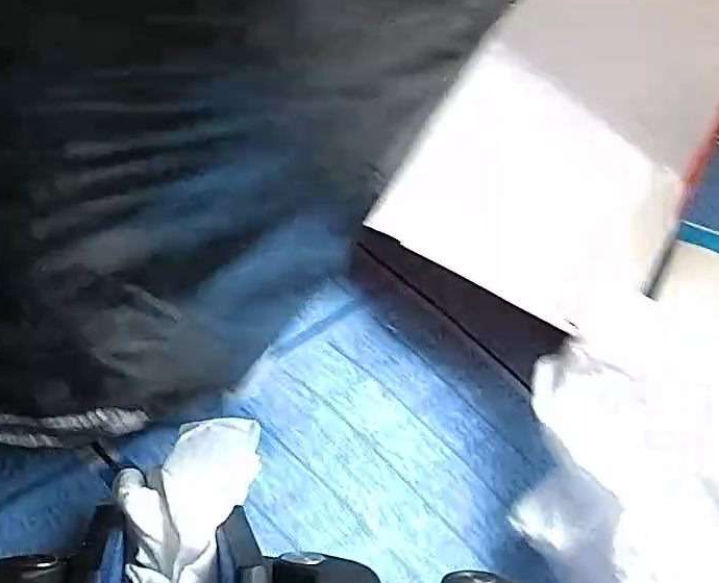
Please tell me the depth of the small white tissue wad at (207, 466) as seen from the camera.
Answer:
Close to 14.3cm.
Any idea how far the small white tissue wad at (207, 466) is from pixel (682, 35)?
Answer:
24.5cm
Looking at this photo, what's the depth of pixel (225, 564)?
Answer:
Estimated at 11.8cm.
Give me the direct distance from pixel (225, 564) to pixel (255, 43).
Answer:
My estimate is 8.2cm.
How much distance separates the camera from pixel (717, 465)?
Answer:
Somewhere near 20.9cm.
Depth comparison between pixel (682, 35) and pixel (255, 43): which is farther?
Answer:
Pixel (682, 35), it's more distant.
